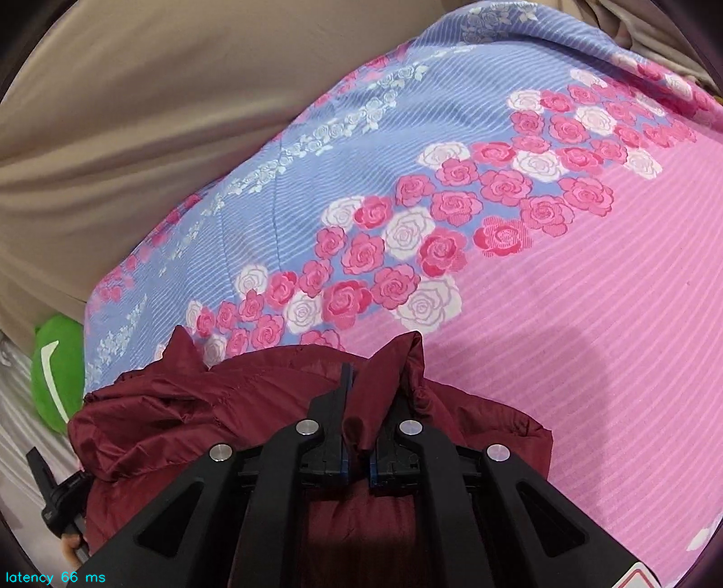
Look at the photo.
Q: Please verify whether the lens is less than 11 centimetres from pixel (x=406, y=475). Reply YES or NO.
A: YES.
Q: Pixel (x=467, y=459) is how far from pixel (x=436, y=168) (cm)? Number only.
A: 19.5
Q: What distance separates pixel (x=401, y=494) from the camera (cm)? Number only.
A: 6.7
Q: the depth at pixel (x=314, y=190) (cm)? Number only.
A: 24.5
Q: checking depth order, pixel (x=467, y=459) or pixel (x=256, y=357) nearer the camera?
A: pixel (x=467, y=459)
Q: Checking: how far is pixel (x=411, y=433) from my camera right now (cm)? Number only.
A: 7.5
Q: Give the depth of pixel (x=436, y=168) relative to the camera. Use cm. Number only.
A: 19.1
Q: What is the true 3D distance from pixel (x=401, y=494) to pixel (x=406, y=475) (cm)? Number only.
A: 1.0
